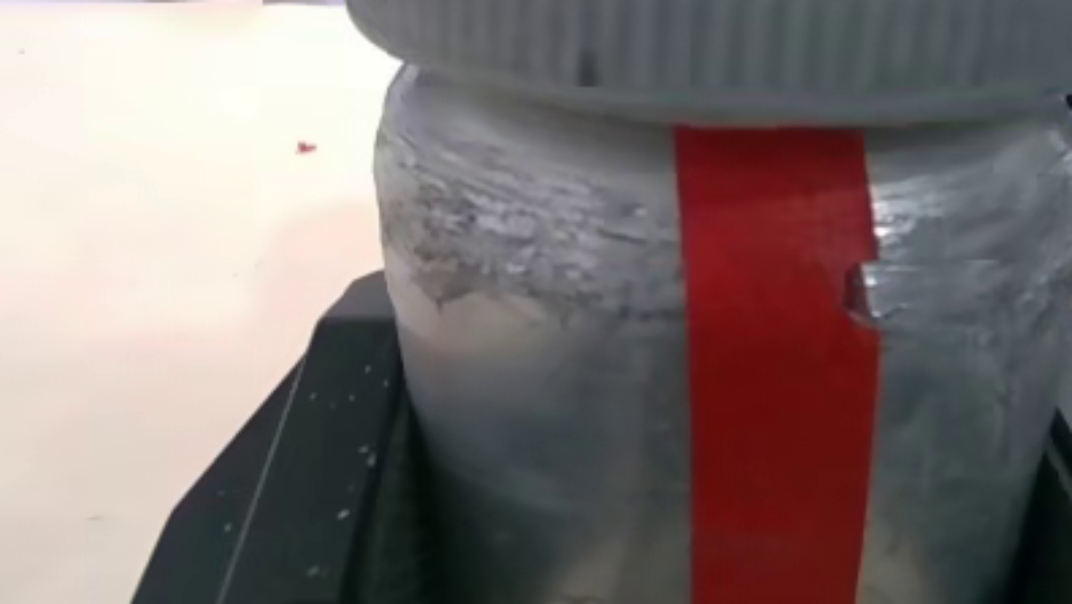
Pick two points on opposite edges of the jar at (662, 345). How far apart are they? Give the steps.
True size ≈ 4.1 cm
Edges: (402, 345), (1067, 345)
Size in pixels = 1067 - 402 = 665 px
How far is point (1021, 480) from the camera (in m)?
0.065
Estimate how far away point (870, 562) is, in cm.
6.2
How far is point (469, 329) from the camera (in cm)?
6.2
